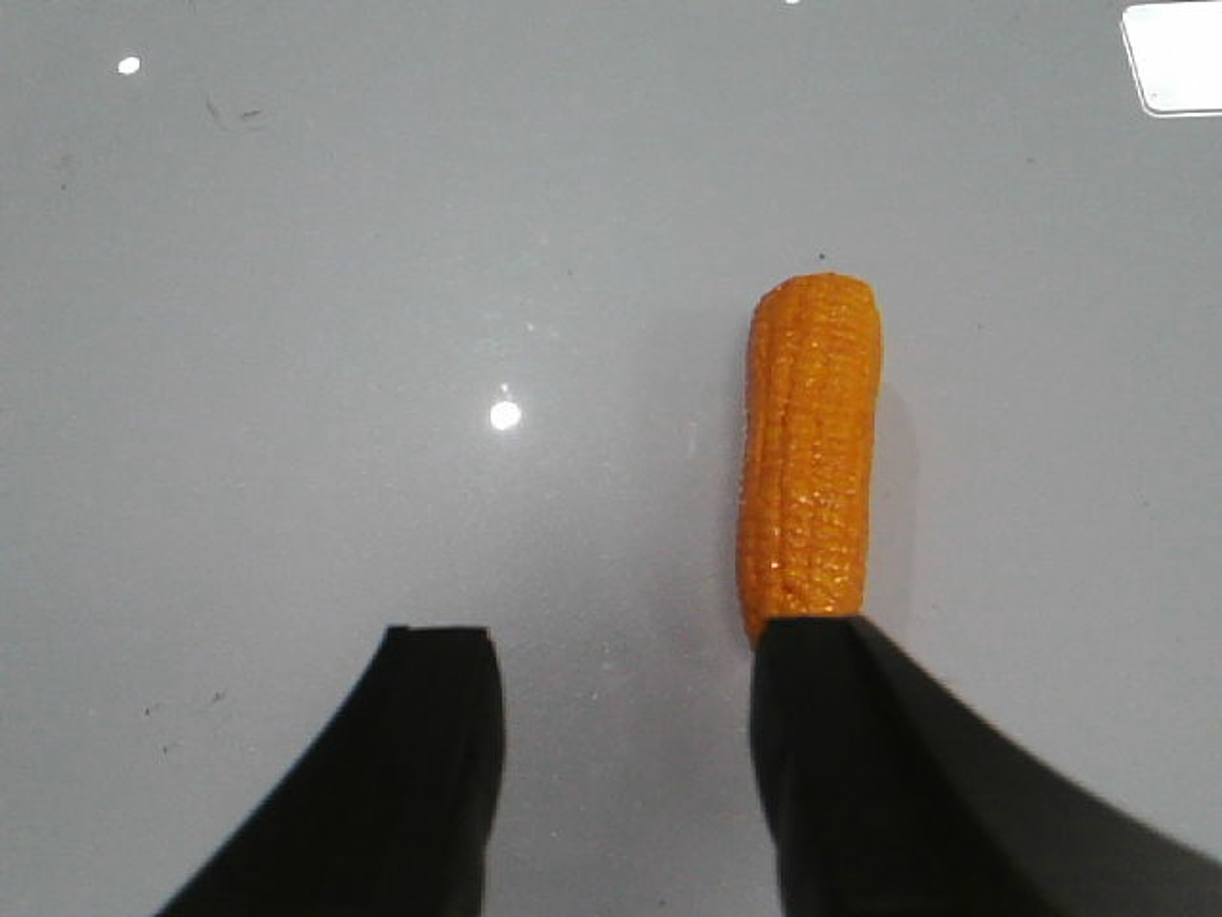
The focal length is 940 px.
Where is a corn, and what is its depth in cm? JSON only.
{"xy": [816, 335], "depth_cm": 29.8}
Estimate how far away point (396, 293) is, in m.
0.385
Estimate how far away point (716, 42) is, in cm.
43.4
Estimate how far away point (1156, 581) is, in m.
0.292
